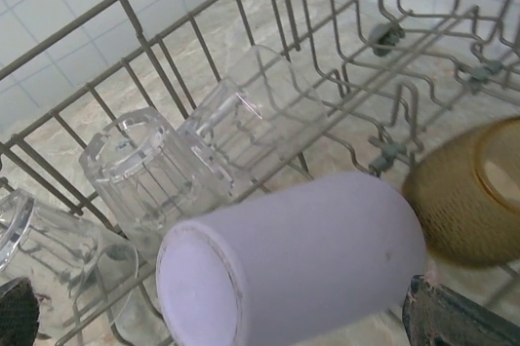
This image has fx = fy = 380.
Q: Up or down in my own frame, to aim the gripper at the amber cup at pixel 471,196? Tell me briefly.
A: It's down in the gripper's frame.
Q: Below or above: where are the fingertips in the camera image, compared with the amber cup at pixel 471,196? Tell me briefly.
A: In the camera image, the fingertips are below the amber cup at pixel 471,196.
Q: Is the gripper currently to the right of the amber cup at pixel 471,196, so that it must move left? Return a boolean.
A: false
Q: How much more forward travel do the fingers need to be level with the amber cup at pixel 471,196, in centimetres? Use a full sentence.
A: Along the tool axis, the amber cup at pixel 471,196 sits beyond the tool tip by 8.2 cm.
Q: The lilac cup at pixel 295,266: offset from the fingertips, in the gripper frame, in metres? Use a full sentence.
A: It's 0.031 m to the right, 0.033 m down and 0.048 m forward in the gripper's frame.
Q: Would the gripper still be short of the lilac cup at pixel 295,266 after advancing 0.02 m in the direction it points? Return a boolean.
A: true
